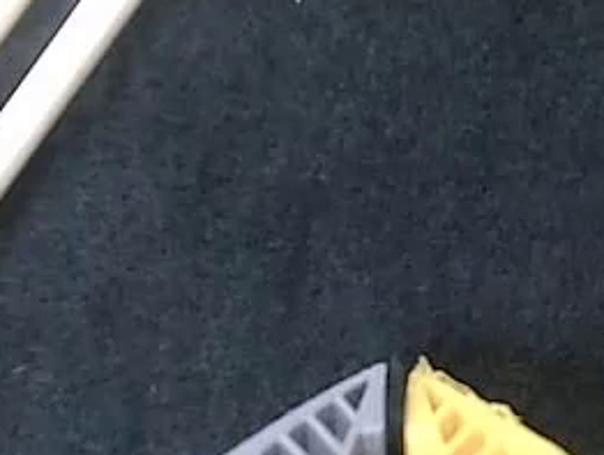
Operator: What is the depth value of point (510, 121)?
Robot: about 137 millimetres
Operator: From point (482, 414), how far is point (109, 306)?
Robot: about 52 millimetres
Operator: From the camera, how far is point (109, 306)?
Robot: about 140 millimetres
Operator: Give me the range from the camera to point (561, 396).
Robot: about 133 millimetres
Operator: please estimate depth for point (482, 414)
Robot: about 116 millimetres
